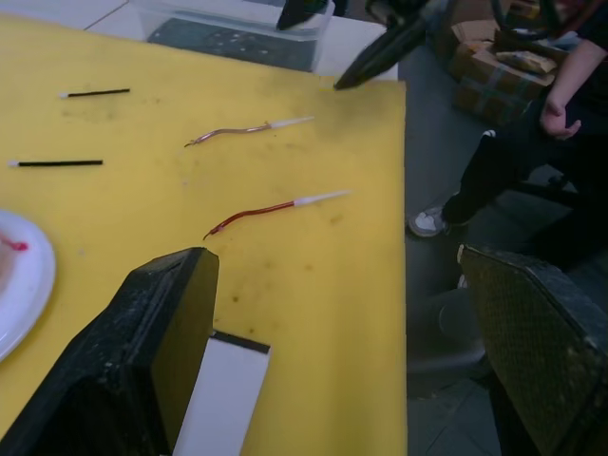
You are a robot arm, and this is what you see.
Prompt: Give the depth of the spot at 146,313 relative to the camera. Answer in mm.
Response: 64 mm.

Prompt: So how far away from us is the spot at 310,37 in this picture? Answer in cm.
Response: 37 cm.

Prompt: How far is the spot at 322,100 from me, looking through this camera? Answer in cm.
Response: 36 cm.

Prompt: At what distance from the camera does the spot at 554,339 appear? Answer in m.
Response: 0.06 m.

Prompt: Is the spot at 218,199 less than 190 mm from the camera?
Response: No.

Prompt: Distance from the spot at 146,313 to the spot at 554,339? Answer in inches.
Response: 3 in.

